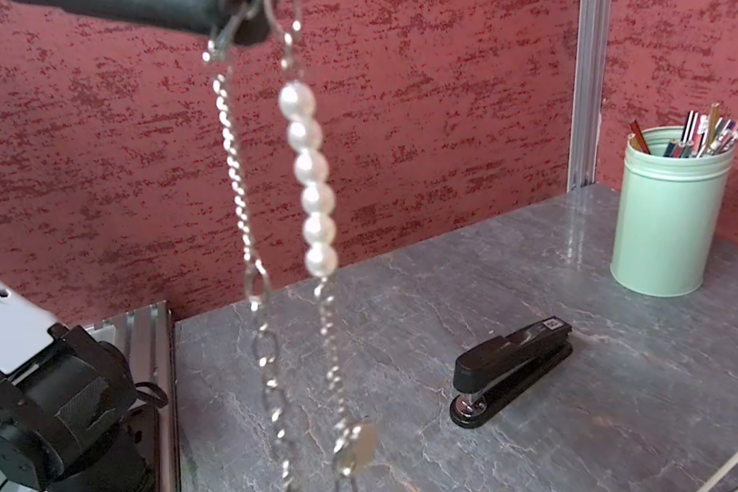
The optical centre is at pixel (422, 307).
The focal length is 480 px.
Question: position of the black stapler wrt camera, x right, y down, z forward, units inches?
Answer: [2.9, 2.2, 17.0]

